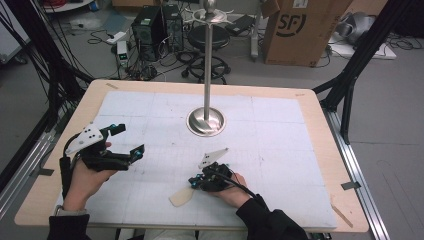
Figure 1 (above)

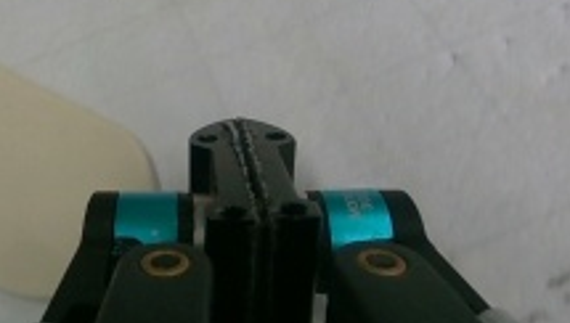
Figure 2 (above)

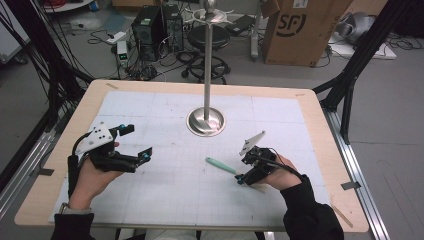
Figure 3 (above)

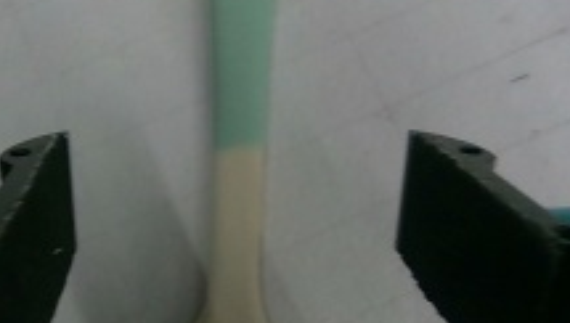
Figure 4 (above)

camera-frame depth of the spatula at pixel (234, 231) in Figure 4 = 128 mm.
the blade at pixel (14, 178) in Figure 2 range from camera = 117 mm.
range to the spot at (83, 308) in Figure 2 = 71 mm.
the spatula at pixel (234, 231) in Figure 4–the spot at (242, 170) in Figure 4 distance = 14 mm.
